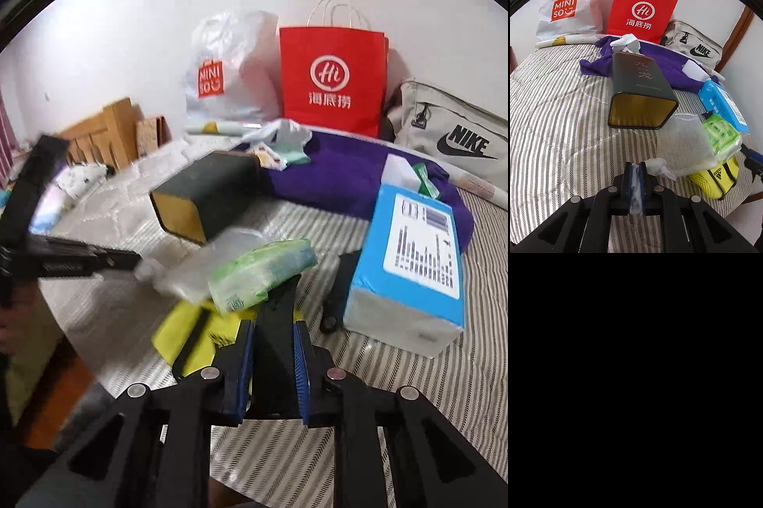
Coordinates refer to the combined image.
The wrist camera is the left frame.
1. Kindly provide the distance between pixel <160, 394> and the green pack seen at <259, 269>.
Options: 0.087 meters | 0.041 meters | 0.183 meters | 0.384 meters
0.087 meters
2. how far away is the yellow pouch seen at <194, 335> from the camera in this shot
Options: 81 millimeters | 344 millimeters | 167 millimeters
167 millimeters
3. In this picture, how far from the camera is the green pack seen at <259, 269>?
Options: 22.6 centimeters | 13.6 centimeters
13.6 centimeters
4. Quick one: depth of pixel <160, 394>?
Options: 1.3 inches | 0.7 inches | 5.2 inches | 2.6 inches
2.6 inches
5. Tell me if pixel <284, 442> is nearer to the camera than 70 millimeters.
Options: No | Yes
No
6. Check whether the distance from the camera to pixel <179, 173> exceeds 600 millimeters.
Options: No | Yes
No
